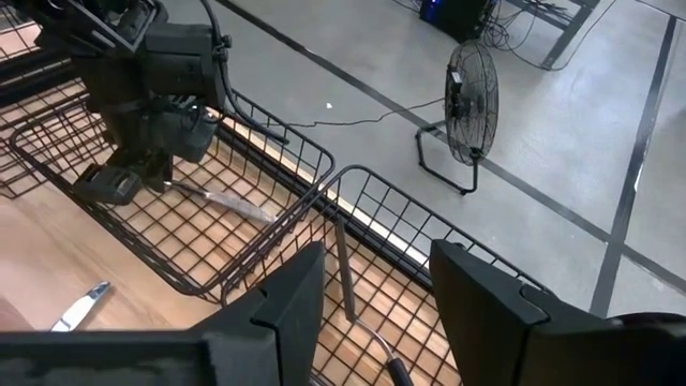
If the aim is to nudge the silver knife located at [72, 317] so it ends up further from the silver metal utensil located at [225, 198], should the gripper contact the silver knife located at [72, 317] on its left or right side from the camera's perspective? Right.
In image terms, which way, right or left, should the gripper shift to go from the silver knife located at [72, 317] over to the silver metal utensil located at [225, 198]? Right.
